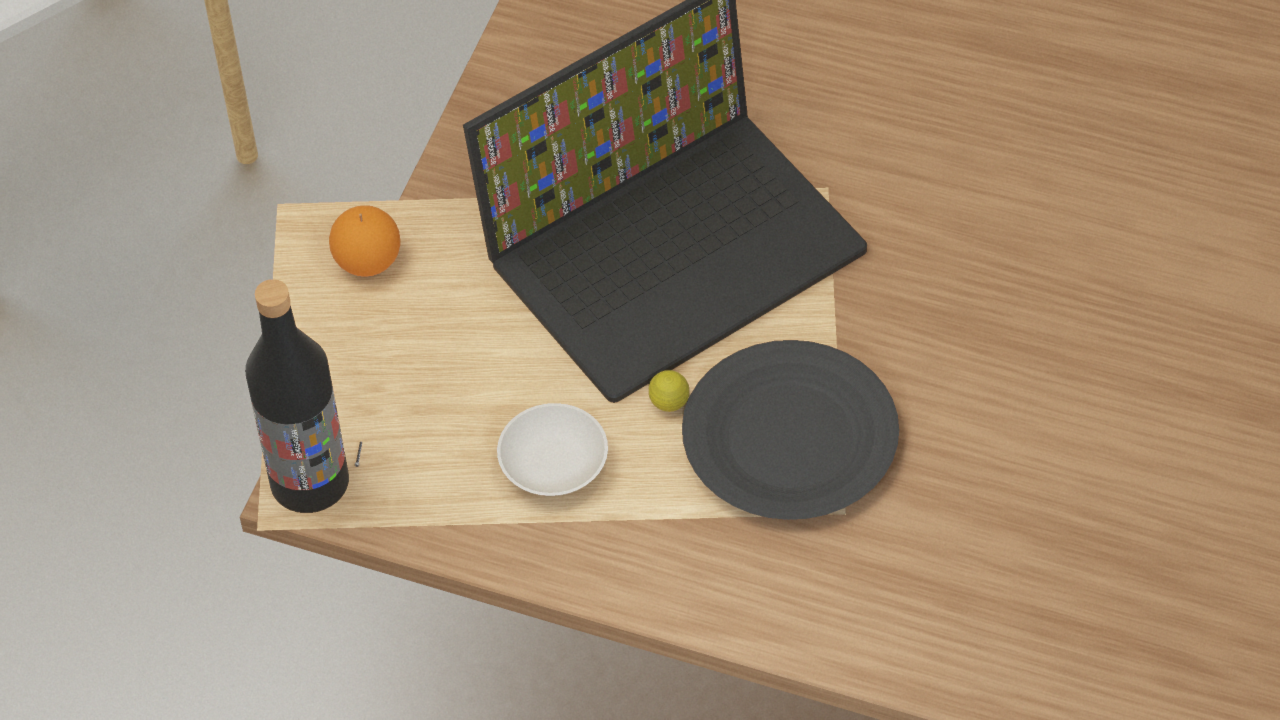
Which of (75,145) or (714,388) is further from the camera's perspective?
(75,145)

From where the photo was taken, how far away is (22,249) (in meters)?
4.41

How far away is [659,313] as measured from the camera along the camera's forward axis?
341.6cm

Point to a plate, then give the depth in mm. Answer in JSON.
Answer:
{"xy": [790, 429], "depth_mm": 3341}

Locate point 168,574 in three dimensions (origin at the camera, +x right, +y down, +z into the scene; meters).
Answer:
(-0.557, 0.253, 4.119)

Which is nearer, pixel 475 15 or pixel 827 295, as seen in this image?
pixel 827 295

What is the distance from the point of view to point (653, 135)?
3.49 metres

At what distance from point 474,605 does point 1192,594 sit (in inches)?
43.69

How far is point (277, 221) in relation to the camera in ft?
11.53

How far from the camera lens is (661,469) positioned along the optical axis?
332.5 cm

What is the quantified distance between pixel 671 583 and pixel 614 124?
482mm

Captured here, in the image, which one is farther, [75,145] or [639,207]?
[75,145]

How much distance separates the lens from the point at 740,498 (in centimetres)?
328.5

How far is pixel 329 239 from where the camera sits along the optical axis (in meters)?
3.45

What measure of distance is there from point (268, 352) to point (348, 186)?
133.1 cm

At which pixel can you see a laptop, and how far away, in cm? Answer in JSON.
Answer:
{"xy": [648, 201], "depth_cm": 349.6}

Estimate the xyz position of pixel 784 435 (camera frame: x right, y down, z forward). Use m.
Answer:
(0.138, 0.072, 3.338)

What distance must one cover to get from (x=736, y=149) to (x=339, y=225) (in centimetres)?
41.3

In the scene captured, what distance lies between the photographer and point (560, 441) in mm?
3342
